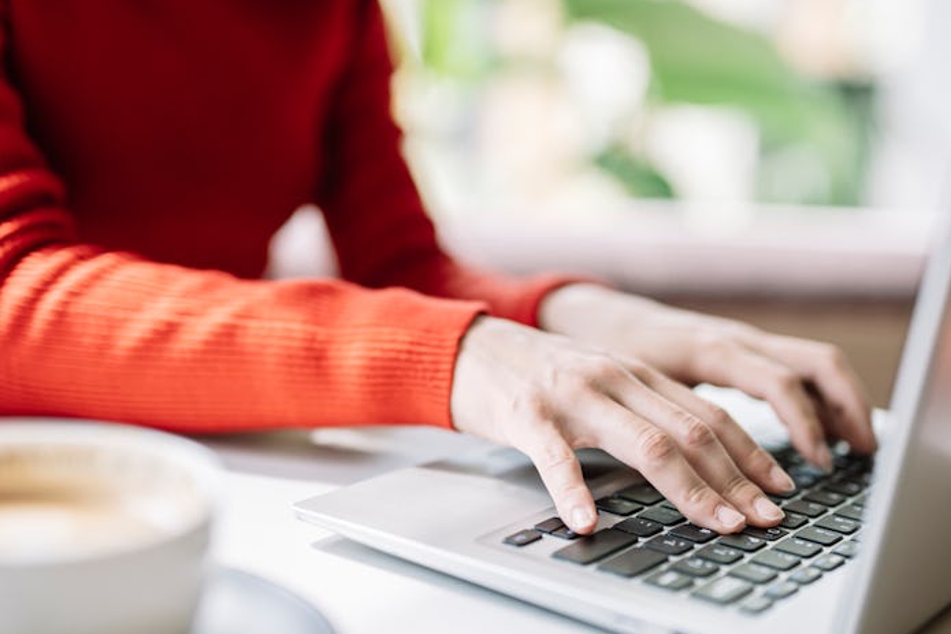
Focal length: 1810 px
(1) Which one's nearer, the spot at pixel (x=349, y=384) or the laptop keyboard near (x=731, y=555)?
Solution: The laptop keyboard near (x=731, y=555)
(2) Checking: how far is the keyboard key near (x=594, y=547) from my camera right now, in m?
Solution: 0.718 m
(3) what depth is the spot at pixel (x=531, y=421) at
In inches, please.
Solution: 31.3 in
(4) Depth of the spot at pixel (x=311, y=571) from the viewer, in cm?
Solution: 72.6 cm
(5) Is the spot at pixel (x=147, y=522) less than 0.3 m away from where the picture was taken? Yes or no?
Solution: No
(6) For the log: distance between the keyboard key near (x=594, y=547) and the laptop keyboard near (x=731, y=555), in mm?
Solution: 54 mm
